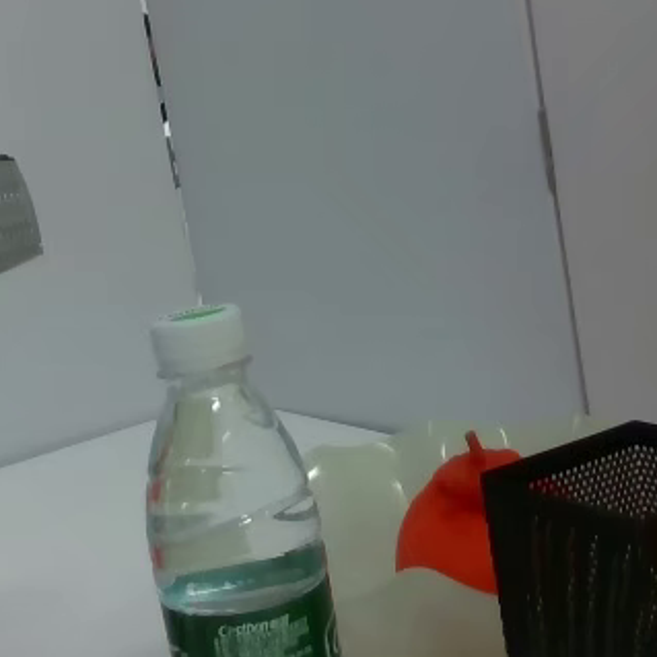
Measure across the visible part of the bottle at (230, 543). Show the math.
Actual size ≈ 5.9 cm
Opposite edges: (152, 557), (322, 528)
Size in pixels = √((322 − 152)² + (557 − 528)²) = 172 px
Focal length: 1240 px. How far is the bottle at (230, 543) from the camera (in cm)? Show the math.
Distance = focal length × actual size / size in pixels = 1240 × 5.9 / 172 = 42.5 cm
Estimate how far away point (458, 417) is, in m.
0.808
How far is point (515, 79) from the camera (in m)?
0.696
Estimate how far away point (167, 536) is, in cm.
41.9
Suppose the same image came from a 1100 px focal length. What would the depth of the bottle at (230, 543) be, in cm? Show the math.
Distance = focal length × actual size / size in pixels = 1100 × 5.9 / 172 = 37.7 cm
